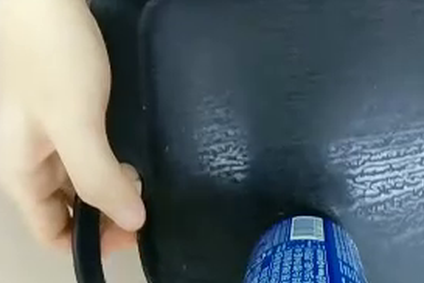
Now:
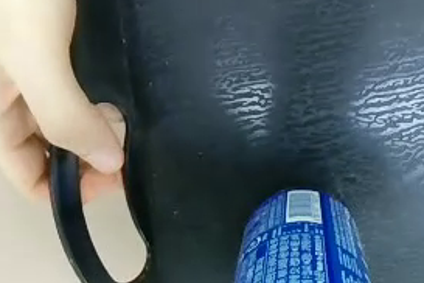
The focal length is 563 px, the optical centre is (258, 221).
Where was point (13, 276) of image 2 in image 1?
out of view
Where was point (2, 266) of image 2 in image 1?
out of view
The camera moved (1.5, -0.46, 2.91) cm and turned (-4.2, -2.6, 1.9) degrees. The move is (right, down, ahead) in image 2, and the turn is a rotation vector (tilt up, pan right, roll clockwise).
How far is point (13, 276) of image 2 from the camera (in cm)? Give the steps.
Match in image 1: out of view, so can't triangulate
Depth ~ 49.9 cm
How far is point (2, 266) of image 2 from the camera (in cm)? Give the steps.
Match in image 1: out of view, so can't triangulate
Depth ~ 49.7 cm
